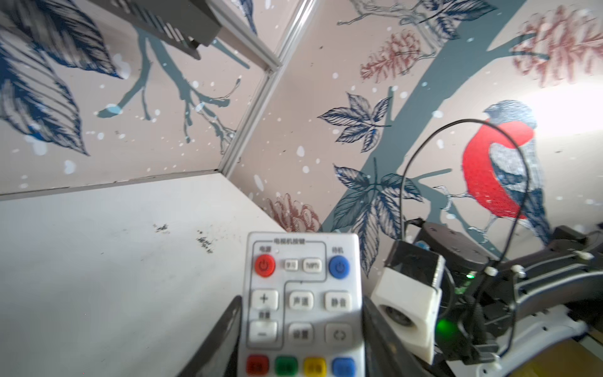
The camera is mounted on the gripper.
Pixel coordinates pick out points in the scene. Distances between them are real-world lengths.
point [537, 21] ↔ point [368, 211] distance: 580 millimetres
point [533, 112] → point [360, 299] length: 728 millimetres
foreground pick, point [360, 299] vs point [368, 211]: Point [360, 299]
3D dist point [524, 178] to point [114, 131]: 977 millimetres
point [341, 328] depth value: 83 millimetres
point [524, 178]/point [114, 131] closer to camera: Point [114, 131]
